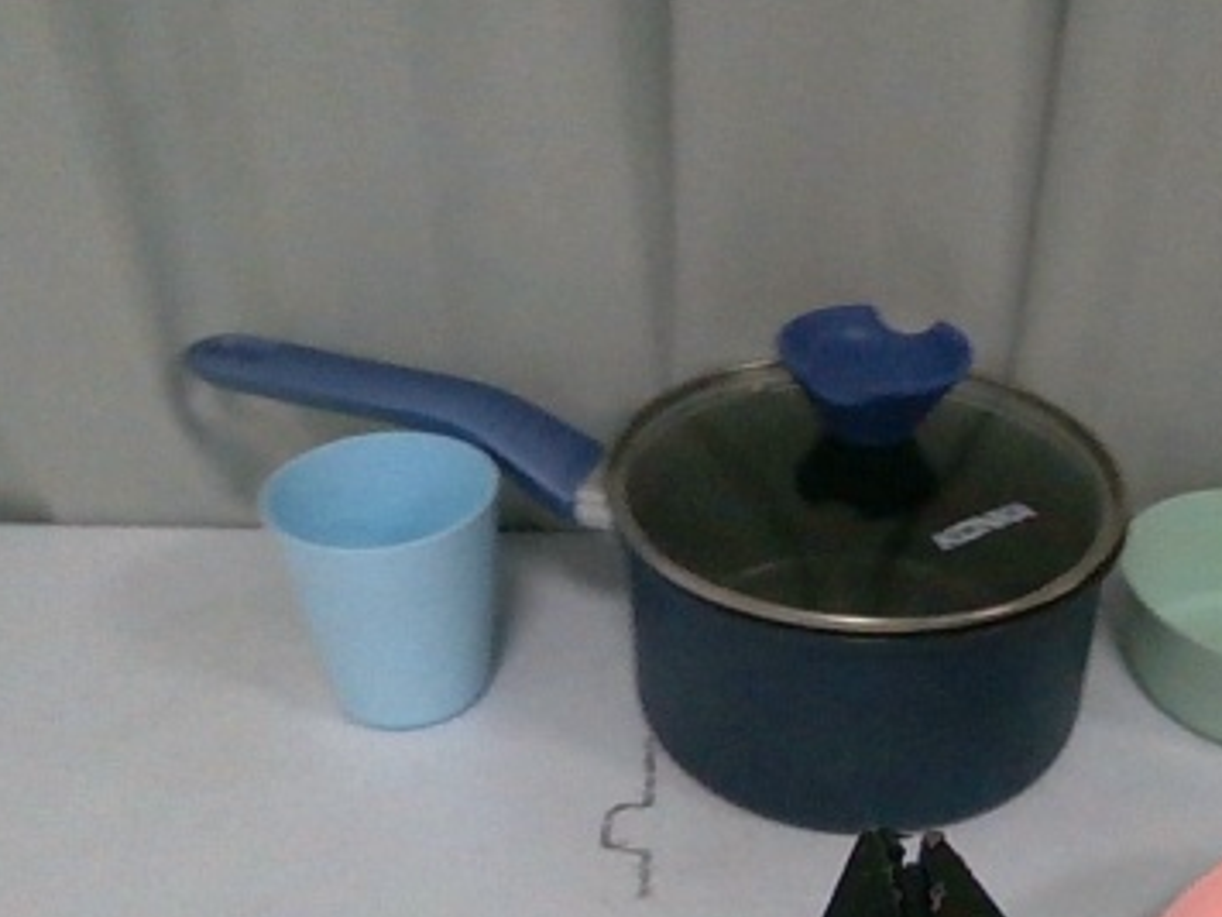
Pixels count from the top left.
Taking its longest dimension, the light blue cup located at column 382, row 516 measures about 0.102 m.
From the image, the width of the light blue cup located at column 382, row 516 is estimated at 0.063 m.
